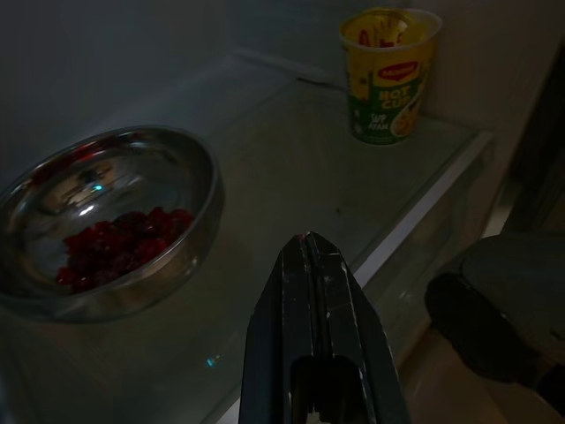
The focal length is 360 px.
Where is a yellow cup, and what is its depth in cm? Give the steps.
Position in the image: (375, 94)
Edges: (346, 75), (427, 77)
Size in pixels = sqrt((427 - 346)**2 + (77 - 75)**2) = 81 px
Physical size ~ 7.0 cm
Depth = focal length * physical size / size in pixels = 360 * 7.0 / 81 = 31.1 cm
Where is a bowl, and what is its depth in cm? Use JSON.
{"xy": [116, 172], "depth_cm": 29.9}
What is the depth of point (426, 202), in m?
0.305
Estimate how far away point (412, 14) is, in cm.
32.3
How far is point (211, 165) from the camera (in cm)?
25.9
